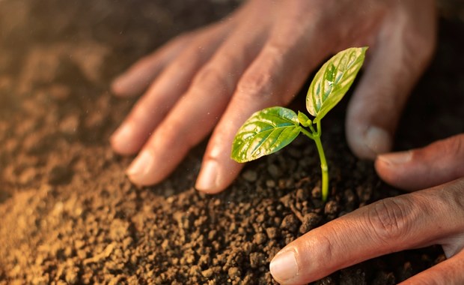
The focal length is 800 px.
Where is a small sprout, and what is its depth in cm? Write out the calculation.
Pixel: (292, 124)
Edges: (238, 161), (367, 49)
Size in pixels = √((367 - 238)² + (161 - 49)²) = 171 px
Actual size ≈ 7.6 cm
Distance = focal length × actual size / size in pixels = 800 × 7.6 / 171 = 35.6 cm
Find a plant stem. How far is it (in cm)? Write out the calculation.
Pixel: (321, 157)
Edges: (311, 126), (326, 199)
Size in pixels = √((326 - 311)² + (199 - 126)²) = 75 px
Actual size ≈ 3.6 cm
Distance = focal length × actual size / size in pixels = 800 × 3.6 / 75 = 38.4 cm
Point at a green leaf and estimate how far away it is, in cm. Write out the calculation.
Pixel: (334, 81)
Edges: (310, 113), (358, 47)
Size in pixels = √((358 - 310)² + (113 - 47)²) = 82 px
Actual size ≈ 3.6 cm
Distance = focal length × actual size / size in pixels = 800 × 3.6 / 82 = 35.1 cm
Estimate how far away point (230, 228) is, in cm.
39.6
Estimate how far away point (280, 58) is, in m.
0.417
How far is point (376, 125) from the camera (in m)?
0.423
